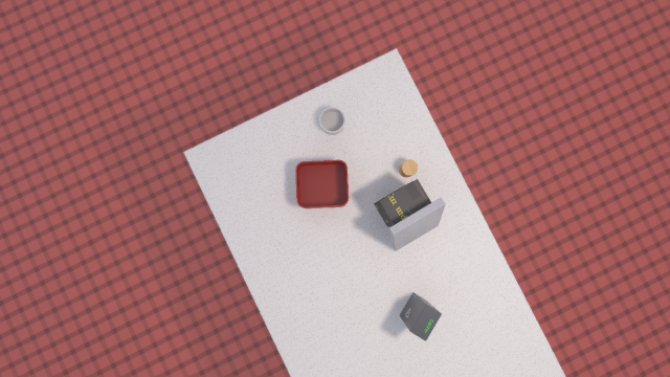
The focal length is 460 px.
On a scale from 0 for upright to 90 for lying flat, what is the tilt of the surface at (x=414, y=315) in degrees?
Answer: 1 deg
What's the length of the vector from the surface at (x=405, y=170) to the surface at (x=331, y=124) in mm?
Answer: 192mm
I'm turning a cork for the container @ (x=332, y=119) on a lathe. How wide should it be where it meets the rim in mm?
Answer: 49mm
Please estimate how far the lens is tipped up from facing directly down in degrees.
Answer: 4 deg
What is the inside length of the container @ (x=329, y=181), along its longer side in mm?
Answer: 101mm
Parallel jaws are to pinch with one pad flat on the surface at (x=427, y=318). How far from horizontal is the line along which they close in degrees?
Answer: 90 deg
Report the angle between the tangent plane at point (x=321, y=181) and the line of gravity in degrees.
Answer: 90 deg
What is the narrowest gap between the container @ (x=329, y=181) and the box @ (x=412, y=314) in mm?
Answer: 234mm
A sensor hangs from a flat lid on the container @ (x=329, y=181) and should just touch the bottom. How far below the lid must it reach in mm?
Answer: 51mm
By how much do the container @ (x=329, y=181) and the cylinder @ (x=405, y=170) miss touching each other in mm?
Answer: 112mm
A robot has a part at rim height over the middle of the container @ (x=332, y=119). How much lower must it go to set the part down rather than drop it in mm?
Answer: 29mm
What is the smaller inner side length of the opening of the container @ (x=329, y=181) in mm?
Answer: 90mm
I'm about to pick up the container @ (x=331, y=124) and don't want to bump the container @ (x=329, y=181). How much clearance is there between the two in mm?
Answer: 61mm
